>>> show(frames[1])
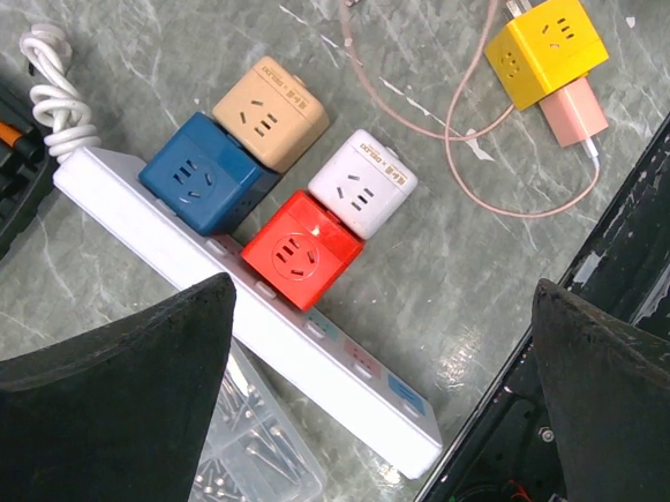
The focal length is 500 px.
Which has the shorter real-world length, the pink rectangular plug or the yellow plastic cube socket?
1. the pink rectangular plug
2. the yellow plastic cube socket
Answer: 1.
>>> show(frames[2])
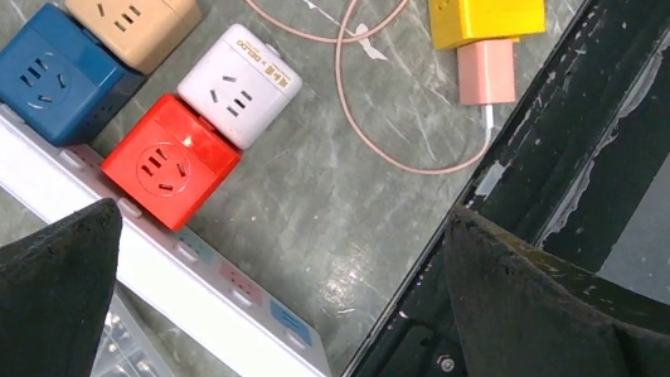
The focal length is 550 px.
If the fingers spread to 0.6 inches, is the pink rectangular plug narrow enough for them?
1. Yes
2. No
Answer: 2.
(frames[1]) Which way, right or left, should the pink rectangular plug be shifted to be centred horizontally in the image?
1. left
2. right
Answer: 1.
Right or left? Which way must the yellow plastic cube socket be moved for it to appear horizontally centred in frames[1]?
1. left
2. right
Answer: 1.
